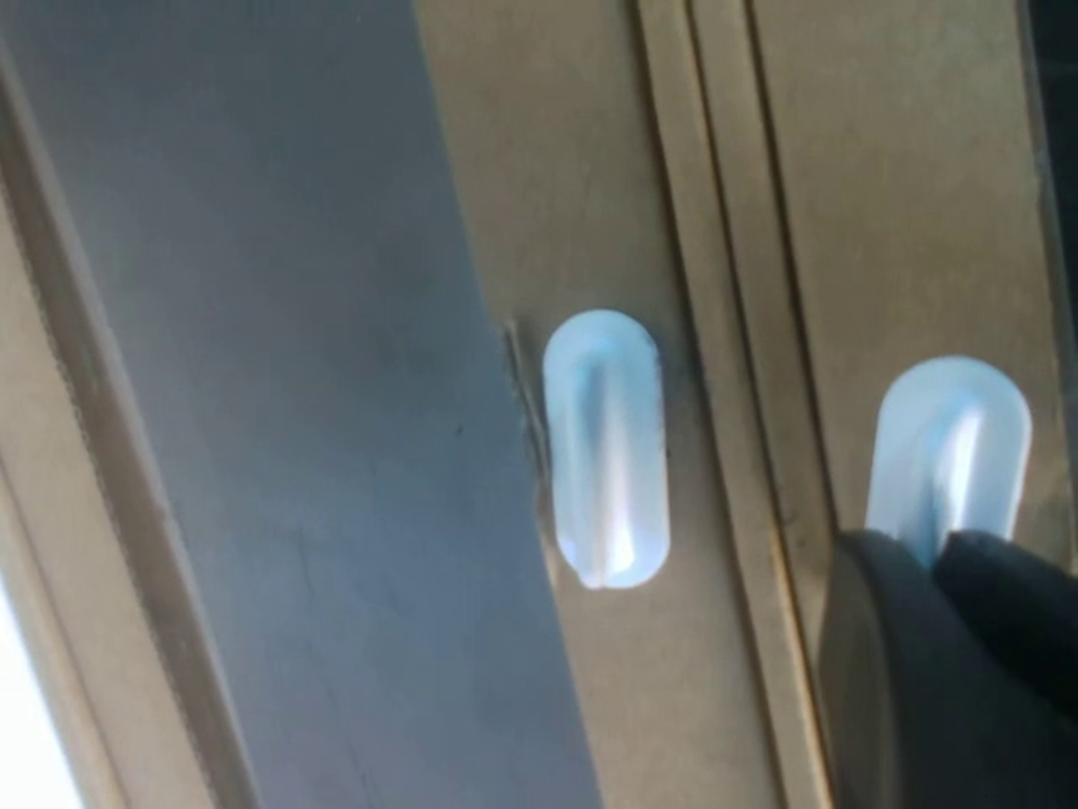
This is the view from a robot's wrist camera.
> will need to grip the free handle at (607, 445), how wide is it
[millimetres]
16 millimetres.
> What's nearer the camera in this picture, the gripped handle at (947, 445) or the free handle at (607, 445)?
The gripped handle.
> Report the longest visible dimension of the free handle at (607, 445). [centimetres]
4.1 centimetres.
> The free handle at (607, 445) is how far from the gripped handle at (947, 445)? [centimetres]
4.3 centimetres.
